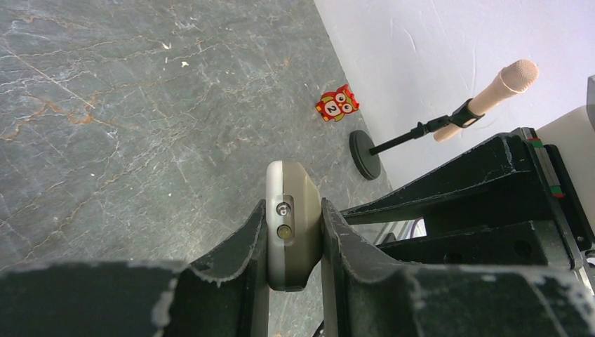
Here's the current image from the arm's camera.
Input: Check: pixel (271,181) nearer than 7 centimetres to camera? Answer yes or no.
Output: No.
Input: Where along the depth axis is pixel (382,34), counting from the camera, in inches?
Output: 29.6 inches, roughly.
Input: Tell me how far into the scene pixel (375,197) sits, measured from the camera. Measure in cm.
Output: It's about 65.5 centimetres away.
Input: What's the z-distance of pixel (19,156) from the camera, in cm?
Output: I'd estimate 19.5 centimetres.
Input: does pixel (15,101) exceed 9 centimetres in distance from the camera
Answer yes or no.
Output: Yes.
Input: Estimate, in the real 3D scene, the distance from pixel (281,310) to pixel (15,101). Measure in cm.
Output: It's about 29.5 centimetres.
